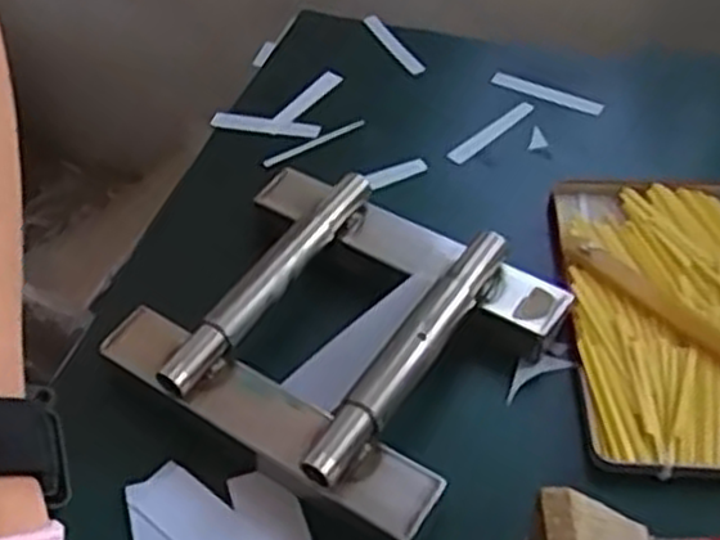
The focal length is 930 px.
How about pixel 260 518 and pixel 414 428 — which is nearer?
pixel 260 518

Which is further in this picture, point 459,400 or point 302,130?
point 302,130

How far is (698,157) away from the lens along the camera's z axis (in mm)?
631

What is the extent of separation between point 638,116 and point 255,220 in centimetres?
26.7

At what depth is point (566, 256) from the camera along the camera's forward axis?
56.5cm

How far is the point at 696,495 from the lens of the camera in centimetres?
48.5

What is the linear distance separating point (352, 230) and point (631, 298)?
0.159 metres

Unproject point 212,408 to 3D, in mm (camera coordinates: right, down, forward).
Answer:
(-76, 71, 478)

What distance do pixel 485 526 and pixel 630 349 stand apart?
12.7cm

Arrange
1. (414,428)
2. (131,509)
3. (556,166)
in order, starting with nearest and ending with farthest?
(131,509) < (414,428) < (556,166)

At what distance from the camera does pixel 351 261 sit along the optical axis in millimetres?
557

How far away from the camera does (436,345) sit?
19.64 inches

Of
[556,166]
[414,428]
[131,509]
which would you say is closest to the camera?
[131,509]

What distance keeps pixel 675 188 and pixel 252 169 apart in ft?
0.888

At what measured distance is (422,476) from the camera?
45.6 centimetres

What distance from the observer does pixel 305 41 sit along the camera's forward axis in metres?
0.723

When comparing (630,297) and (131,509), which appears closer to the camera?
(131,509)

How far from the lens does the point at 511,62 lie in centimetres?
68.7

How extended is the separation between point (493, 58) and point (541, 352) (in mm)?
259

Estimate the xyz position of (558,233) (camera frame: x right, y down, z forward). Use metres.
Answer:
(0.117, -0.023, 0.576)

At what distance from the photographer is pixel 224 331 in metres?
0.492

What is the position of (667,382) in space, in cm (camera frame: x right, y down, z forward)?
(15.7, 5.7, 50.7)
